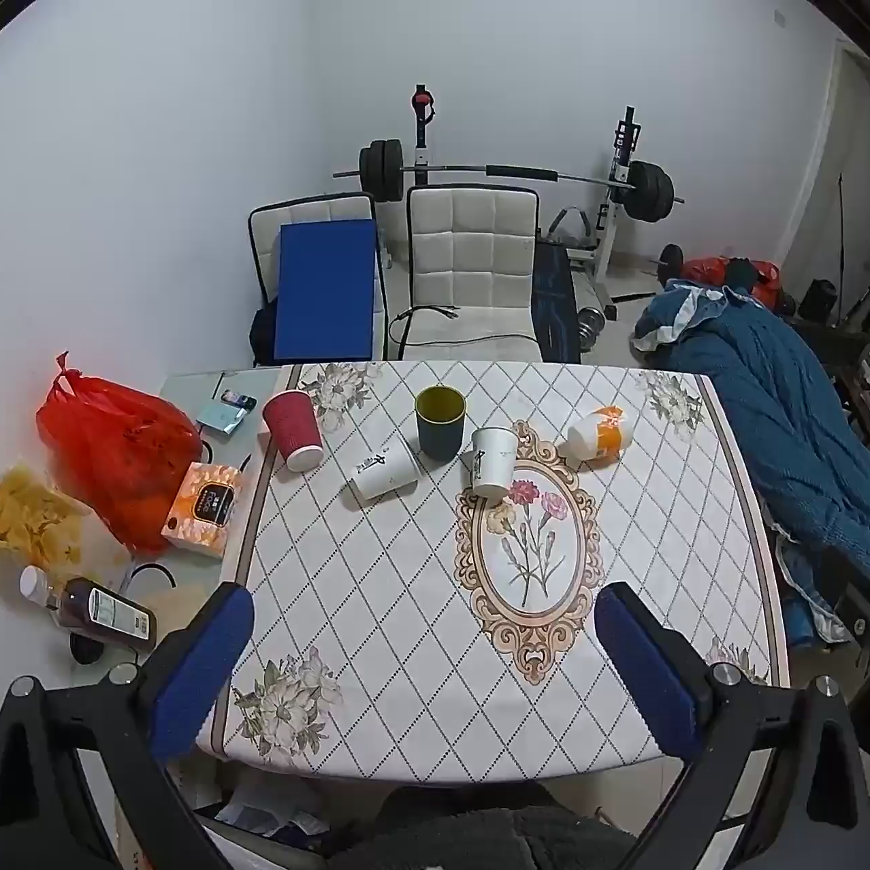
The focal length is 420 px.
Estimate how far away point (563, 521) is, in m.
0.604
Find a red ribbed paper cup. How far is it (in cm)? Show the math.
Pixel: (291, 431)
Opposite edges: (281, 392), (308, 471)
Apparent span = √((308 − 281)² + (471 − 392)²) = 83 px
Actual span ≈ 13.6 cm
Distance = focal length × actual span ÷ apparent span = 420 × 13.6 ÷ 83 = 68.8 cm
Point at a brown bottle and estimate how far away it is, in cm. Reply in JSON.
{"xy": [99, 610], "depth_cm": 39.9}
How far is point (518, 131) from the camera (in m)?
1.632
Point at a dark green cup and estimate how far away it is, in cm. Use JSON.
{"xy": [440, 423], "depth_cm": 57.6}
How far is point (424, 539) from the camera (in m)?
0.598
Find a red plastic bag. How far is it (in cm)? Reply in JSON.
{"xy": [113, 436], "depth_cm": 51.1}
